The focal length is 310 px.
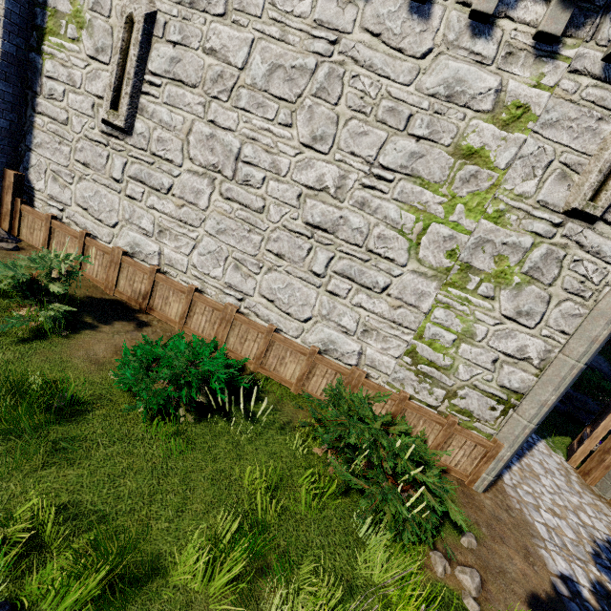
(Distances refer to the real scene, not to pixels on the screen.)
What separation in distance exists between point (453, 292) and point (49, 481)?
634 centimetres

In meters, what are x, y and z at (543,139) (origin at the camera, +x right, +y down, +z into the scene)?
(3.73, -2.59, 4.79)

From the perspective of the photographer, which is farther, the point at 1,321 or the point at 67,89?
the point at 67,89

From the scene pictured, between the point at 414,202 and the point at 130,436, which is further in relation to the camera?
the point at 414,202

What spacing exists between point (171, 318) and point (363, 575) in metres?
5.85

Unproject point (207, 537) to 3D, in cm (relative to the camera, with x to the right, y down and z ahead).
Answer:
(-104, 246, 324)

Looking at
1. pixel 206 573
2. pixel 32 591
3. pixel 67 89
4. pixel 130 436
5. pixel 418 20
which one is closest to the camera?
pixel 32 591

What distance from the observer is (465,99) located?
4949 mm

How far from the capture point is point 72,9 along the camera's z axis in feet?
20.5

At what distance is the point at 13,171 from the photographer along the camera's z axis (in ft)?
23.6

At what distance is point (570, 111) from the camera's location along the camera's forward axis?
15.2 feet

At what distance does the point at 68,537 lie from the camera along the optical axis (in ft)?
9.74

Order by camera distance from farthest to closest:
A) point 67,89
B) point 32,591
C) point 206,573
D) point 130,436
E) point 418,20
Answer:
point 67,89
point 418,20
point 130,436
point 206,573
point 32,591

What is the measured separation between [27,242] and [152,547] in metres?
8.04

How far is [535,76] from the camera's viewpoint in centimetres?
467

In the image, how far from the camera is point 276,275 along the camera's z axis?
640 cm

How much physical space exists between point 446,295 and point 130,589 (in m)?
5.79

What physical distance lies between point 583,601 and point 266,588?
5.18m

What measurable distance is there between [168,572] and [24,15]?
10.3 meters

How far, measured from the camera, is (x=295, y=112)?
5.62 metres

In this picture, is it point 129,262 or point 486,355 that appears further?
point 129,262

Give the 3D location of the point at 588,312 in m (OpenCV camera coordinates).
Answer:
(4.76, 0.12, 5.14)

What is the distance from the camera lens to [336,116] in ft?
17.9
